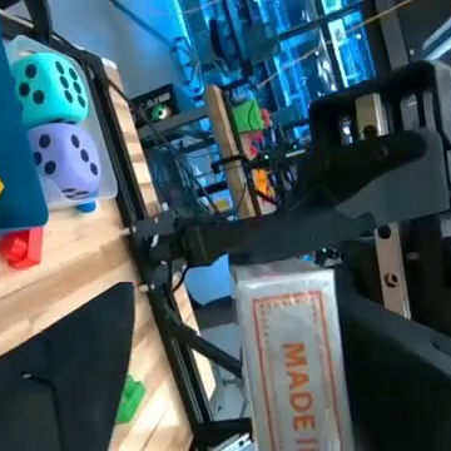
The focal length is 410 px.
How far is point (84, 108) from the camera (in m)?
0.532
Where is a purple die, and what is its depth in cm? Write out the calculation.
Position in the image: (65, 150)
Opposite edges: (57, 122), (76, 199)
Size in pixels = √((76 - 57)² + (199 - 122)²) = 79 px
Real size ≈ 9.4 cm
Depth = focal length · real size / size in pixels = 410 · 9.4 / 79 = 48.8 cm
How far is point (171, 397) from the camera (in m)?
0.729
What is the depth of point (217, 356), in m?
0.732
